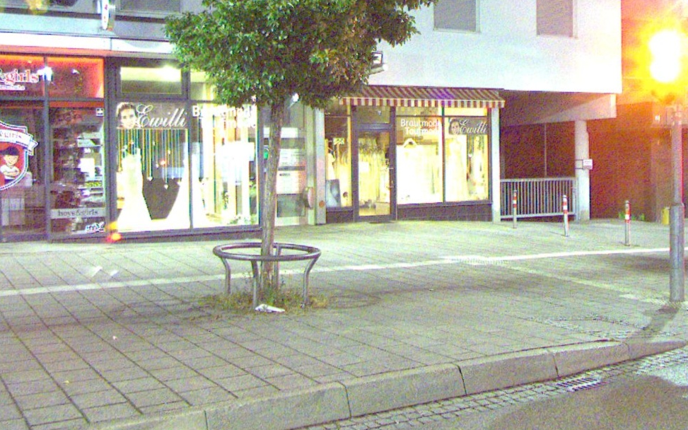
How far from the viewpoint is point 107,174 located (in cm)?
1151

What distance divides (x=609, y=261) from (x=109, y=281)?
7775 mm

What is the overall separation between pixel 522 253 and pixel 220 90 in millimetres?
6920

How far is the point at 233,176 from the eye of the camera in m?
14.3

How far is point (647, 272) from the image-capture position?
34.3 feet

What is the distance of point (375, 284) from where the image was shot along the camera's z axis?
8632 mm

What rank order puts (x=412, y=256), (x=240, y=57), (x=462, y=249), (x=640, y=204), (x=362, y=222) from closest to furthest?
(x=240, y=57)
(x=412, y=256)
(x=462, y=249)
(x=362, y=222)
(x=640, y=204)

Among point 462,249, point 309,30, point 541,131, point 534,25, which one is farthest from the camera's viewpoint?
point 541,131

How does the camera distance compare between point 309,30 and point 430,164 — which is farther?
point 430,164

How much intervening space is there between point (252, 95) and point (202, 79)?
1.94 feet

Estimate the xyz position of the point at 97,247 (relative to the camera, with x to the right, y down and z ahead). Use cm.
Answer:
(-384, 48, 1067)

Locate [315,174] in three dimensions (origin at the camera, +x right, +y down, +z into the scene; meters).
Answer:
(-0.70, -0.95, 16.78)

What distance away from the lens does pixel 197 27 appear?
6416mm

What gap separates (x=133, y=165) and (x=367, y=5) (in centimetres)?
731

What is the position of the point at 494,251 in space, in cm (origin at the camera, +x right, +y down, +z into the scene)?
(255, 59, 1216)

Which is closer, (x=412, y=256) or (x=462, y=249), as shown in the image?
(x=412, y=256)

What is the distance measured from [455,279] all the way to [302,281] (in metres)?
2.06

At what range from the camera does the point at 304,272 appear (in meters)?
9.31

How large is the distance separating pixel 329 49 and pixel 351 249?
18.1 feet

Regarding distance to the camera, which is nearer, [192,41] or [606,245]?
[192,41]

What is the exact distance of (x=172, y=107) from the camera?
39.5ft

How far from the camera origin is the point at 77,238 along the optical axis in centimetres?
1131

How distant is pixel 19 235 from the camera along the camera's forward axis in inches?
437
